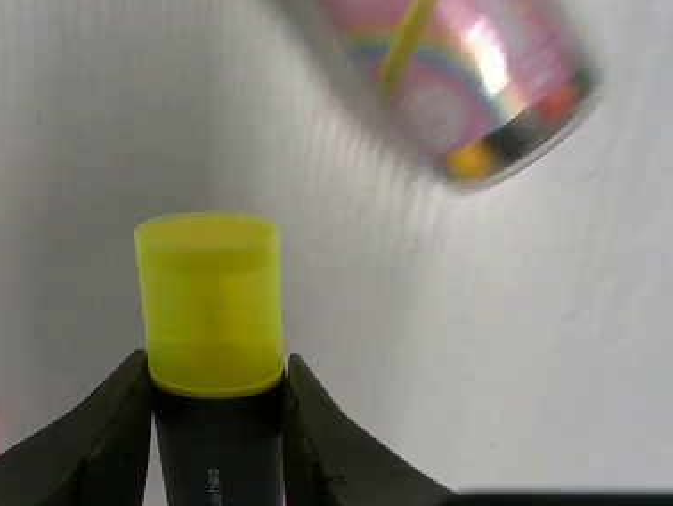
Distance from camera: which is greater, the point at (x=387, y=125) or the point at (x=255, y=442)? the point at (x=387, y=125)
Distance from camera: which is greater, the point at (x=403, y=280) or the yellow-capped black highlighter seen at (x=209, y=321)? the point at (x=403, y=280)
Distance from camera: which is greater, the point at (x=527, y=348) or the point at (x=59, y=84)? the point at (x=527, y=348)
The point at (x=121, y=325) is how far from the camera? approximately 8.1 inches
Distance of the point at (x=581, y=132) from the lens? approximately 8.0 inches
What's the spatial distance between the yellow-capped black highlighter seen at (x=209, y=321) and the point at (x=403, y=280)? approximately 3.8 inches
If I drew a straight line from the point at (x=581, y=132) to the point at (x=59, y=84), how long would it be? approximately 5.7 inches
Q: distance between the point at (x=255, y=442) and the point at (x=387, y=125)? approximately 3.9 inches
